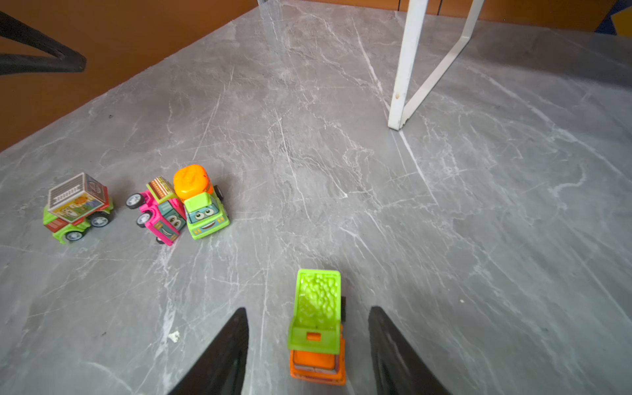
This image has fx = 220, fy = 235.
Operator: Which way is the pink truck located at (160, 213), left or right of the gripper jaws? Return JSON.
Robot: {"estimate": "left"}
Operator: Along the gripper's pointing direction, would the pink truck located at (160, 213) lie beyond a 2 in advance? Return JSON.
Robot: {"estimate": true}
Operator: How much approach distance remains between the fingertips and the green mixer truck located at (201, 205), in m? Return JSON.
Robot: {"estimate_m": 0.085}
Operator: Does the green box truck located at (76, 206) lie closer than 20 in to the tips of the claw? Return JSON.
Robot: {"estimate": true}
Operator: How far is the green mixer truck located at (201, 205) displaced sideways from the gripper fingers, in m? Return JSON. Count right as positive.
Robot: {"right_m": -0.078}
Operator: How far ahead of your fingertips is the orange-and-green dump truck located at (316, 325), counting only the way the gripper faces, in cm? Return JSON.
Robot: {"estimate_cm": 1.1}
